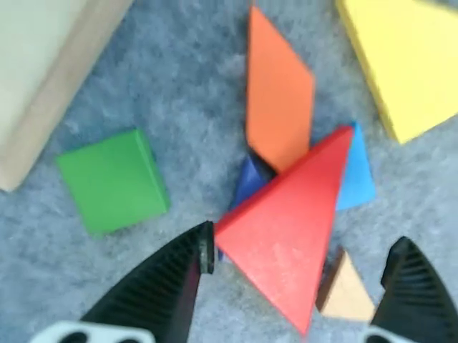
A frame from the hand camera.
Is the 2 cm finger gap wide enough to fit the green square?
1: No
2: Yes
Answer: 1
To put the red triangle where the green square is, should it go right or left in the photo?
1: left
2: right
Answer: 1
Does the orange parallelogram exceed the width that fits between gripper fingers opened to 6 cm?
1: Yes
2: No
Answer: 2
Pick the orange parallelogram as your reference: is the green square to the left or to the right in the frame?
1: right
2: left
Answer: 2
